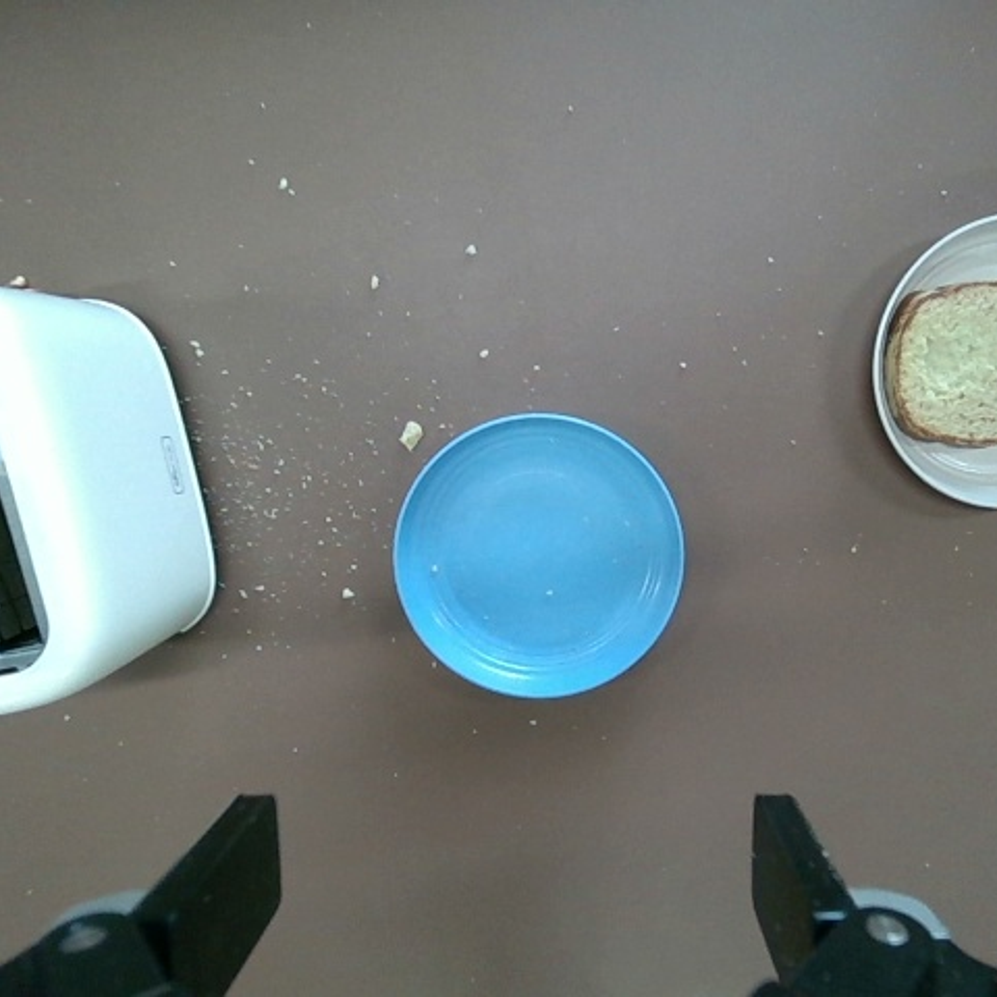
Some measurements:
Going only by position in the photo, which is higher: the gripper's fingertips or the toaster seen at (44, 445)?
The toaster seen at (44, 445).
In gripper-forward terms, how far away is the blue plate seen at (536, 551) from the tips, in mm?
Approx. 404 mm.
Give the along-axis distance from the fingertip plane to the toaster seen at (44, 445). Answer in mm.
Approx. 241 mm.
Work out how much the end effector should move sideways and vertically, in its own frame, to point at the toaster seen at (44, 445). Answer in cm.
25.2 cm left / 7.3 cm up.
